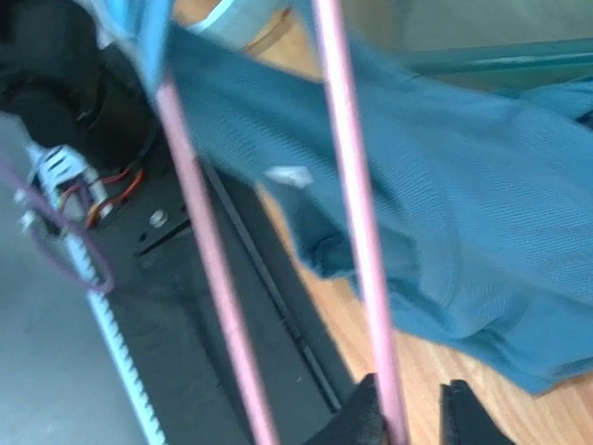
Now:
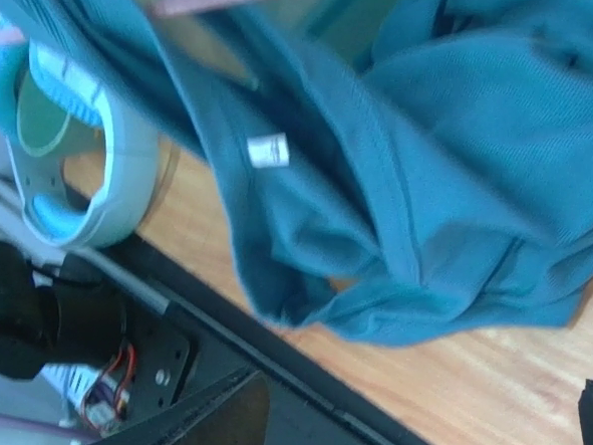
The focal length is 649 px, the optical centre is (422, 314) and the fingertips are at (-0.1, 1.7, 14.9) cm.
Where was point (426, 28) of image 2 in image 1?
[576, 113]
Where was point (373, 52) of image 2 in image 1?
[525, 95]
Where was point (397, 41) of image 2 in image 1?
[549, 103]
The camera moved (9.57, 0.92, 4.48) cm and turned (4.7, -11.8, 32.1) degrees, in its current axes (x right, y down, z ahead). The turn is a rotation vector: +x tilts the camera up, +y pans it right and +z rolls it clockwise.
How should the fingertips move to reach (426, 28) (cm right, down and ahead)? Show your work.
Same point in image 1: (576, 113)
Lens distortion: small
With the camera's turn undone = (576, 113) rotated by (-4.7, 11.8, -32.1) degrees = (589, 70)
Parallax in x = 589 - 426 = 163 px
Pixels from centre = 589 - 422 = 167 px
Depth = (focal length * move right - pixels from centre * move ahead) / parallax = (649 * 9.57 - 167 * 4.48) / 163 = (6210.93 - 748.16) / 163 = 5462.77 / 163 = 33.5 cm
Right of the camera = (x - centre x) * depth / focal length = (426 - 422) * 33.5 / 649 = 0.2 cm
Down from the camera = (y - centre y) * depth / focal length = (28 - 314) * 33.5 / 649 = -14.8 cm
Offset = (right, down, depth) - fingertips = (0.2, -14.8, 33.5) - (-0.1, 1.7, 14.9) = (0.3, -16.5, 18.6) cm
Between the fingers? no
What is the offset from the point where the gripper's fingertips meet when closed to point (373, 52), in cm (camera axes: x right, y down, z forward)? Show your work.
Same point in image 1: (525, 95)
Lens distortion: small
With the camera's turn undone = (525, 95) rotated by (-4.7, 11.8, -32.1) degrees = (534, 86)
Parallax in x = 534 - 373 = 161 px
Pixels from centre = 534 - 422 = 112 px
Depth = (focal length * move right - pixels from centre * move ahead) / parallax = (649 * 9.57 - 112 * 4.48) / 161 = (6210.93 - 501.76) / 161 = 5709.17 / 161 = 35.5 cm
Right of the camera = (x - centre x) * depth / focal length = (373 - 422) * 35.5 / 649 = -2.7 cm
Down from the camera = (y - centre y) * depth / focal length = (52 - 314) * 35.5 / 649 = -14.3 cm
Offset = (right, down, depth) - fingertips = (-2.7, -14.3, 35.5) - (-0.1, 1.7, 14.9) = (-2.6, -16.0, 20.6) cm
Between the fingers? no
